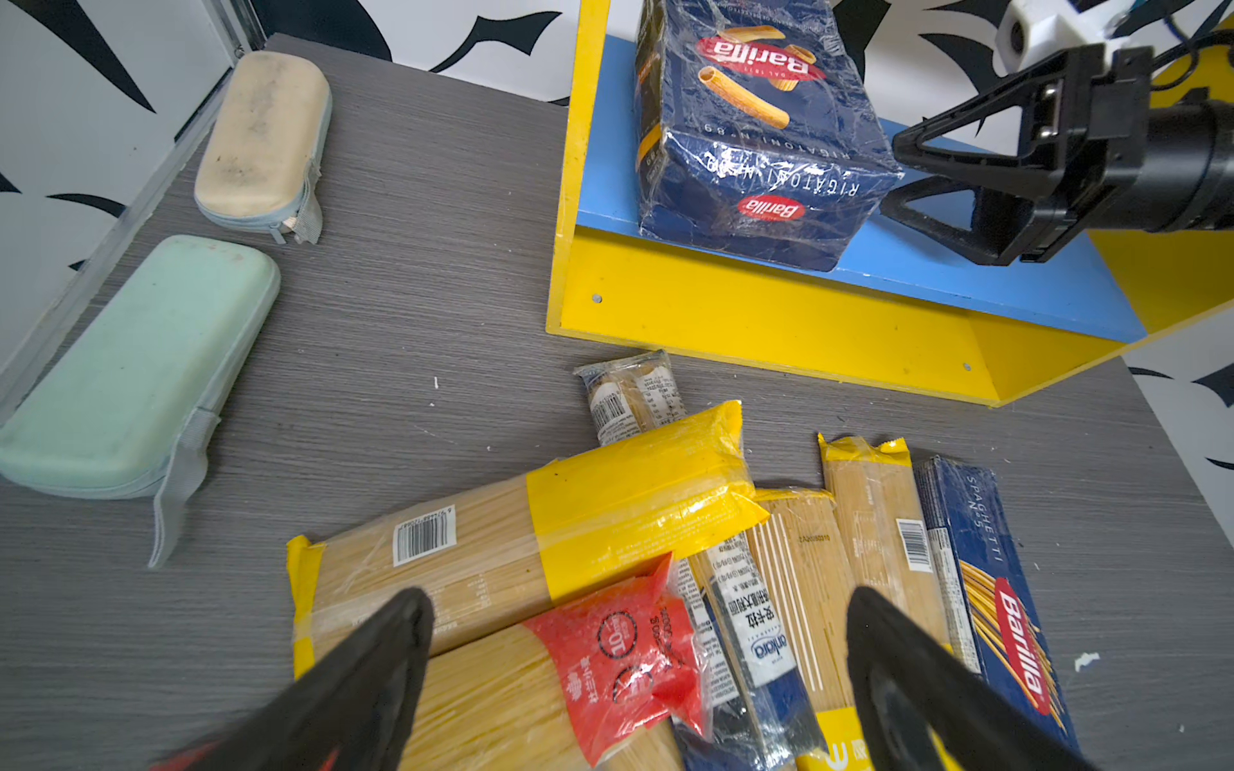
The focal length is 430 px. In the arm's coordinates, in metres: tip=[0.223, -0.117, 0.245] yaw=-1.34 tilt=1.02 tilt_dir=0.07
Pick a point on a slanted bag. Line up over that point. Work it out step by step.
Slanted bag: pixel (259, 172)
Spot straight below the gripper: (554, 633)
Offset right in the picture ≈ -0.256 m
Offset up in the picture ≈ 0.301 m
Picture right, in the arm's axes = (cos(yaw), sin(yaw)) = (cos(-1.34), sin(-1.34)) = (0.229, -0.973)
Picture up, in the arm's axes = (-sin(yaw), cos(yaw)) = (0.973, 0.229)
Move = offset right * picture right + offset up * picture up = -0.256 * (0.229, -0.973) + 0.301 * (0.973, 0.229) = (0.234, 0.318) m
New position = tip + move = (0.223, -0.117) + (0.234, 0.318) = (0.457, 0.201) m
Distance to move = sqrt(0.234^2 + 0.318^2) = 0.395 m
Lined up before moving (within 0.02 m)? 0.395 >= 0.02, so no
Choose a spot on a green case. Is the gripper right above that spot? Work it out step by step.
Green case: pixel (152, 408)
Spot straight below the gripper: (554, 633)
Offset right in the picture ≈ -0.245 m
Offset up in the picture ≈ 0.112 m
Picture right, in the arm's axes = (cos(yaw), sin(yaw)) = (cos(-1.34), sin(-1.34)) = (0.229, -0.973)
Picture up, in the arm's axes = (-sin(yaw), cos(yaw)) = (0.973, 0.229)
Move = offset right * picture right + offset up * picture up = -0.245 * (0.229, -0.973) + 0.112 * (0.973, 0.229) = (0.053, 0.264) m
New position = tip + move = (0.223, -0.117) + (0.053, 0.264) = (0.276, 0.147) m
Distance to move = sqrt(0.053^2 + 0.264^2) = 0.269 m
Lined up (within 0.02 m)? 0.269 >= 0.02, so no
